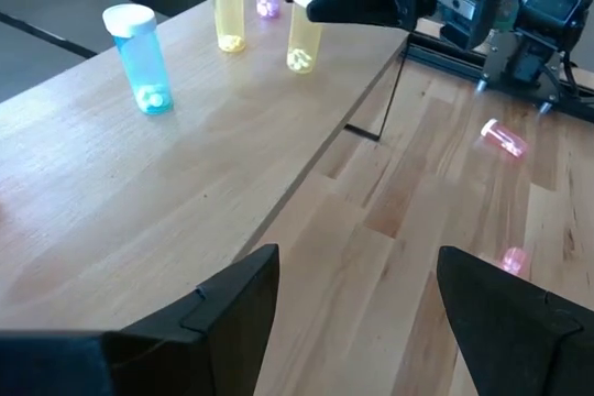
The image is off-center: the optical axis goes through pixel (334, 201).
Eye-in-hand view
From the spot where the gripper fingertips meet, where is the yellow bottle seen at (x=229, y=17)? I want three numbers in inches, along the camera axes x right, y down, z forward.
(-3.7, -6.5, 6.8)
